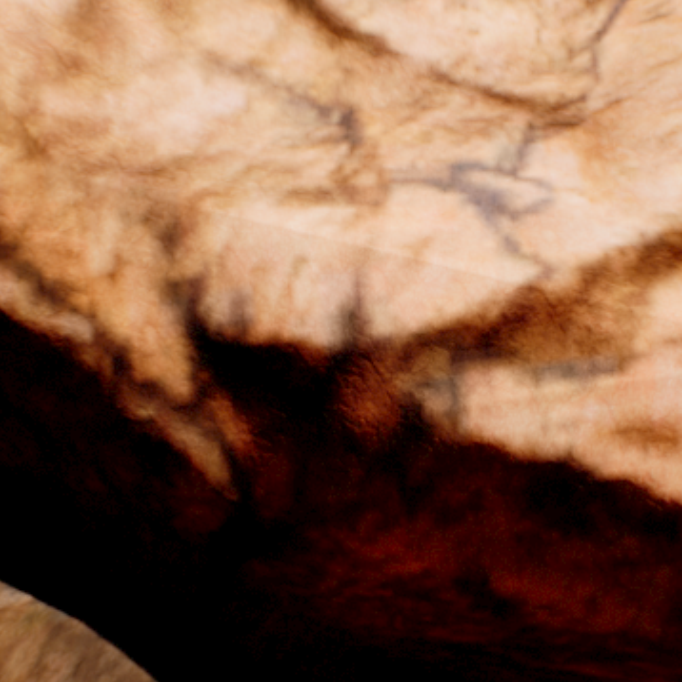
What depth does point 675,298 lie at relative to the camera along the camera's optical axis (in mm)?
2528

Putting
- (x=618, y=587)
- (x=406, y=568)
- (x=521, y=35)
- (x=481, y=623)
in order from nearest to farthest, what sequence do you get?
1. (x=618, y=587)
2. (x=406, y=568)
3. (x=481, y=623)
4. (x=521, y=35)

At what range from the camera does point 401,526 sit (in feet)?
9.15

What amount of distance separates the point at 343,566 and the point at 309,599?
0.78m

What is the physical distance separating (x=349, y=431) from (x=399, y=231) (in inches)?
37.4

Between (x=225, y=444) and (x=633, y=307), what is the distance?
6.42 ft

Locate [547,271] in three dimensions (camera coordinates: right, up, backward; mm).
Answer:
(925, 295, -2668)

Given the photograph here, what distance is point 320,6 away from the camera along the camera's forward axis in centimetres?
392

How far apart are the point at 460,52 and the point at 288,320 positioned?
228cm

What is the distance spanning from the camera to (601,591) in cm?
258

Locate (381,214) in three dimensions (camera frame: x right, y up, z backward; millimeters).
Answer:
(214, 577, -2987)

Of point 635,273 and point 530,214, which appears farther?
point 530,214

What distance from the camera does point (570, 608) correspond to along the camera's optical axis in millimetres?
2618

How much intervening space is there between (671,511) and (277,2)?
3491mm

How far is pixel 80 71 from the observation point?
3380 mm

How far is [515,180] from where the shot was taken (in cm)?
321

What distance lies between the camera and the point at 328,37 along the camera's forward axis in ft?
12.7

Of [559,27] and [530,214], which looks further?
[559,27]

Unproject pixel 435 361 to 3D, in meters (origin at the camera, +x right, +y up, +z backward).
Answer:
(0.44, -0.10, -2.72)

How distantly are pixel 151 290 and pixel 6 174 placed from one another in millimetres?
845

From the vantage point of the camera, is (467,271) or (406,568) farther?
(406,568)

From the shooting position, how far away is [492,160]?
3340 mm

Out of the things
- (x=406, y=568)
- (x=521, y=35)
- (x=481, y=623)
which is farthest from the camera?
(x=521, y=35)
